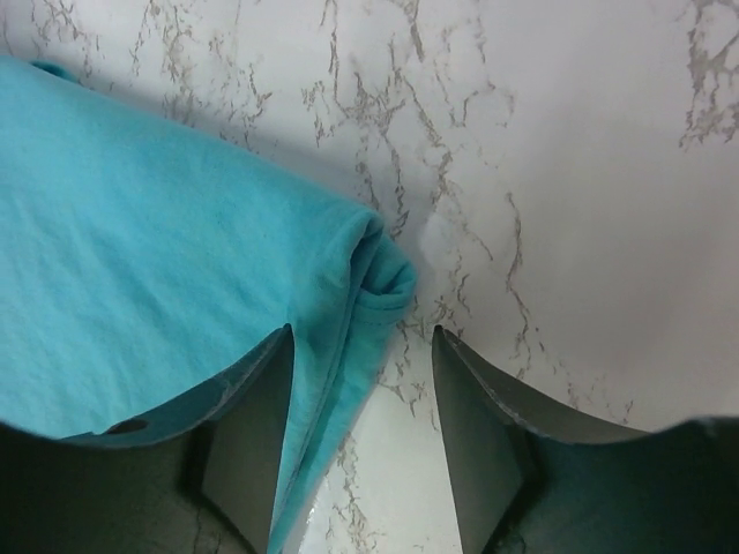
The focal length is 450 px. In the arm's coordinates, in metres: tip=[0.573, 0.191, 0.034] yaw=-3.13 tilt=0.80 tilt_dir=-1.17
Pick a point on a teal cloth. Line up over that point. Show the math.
Teal cloth: at (159, 247)
Where the gripper would land: (365, 338)
Error right in the picture ≈ -0.078 m
Error up in the picture ≈ 0.030 m
Picture right, in the arm's axes = (cos(yaw), sin(yaw)) = (cos(-3.13), sin(-3.13)) = (-1.000, -0.012)
Picture up, in the arm's axes = (-sin(yaw), cos(yaw)) = (0.012, -1.000)
Move = error right × picture right + error up × picture up = -0.078 × (-1.000, -0.012) + 0.030 × (0.012, -1.000) = (0.078, -0.029) m
Goal = tip + move = (0.573, 0.191) + (0.078, -0.029) = (0.651, 0.162) m
Distance to move = √(0.078² + (-0.029)²) = 0.083 m
Lined up already (within 0.02 m)? 0.083 ≥ 0.02, so no
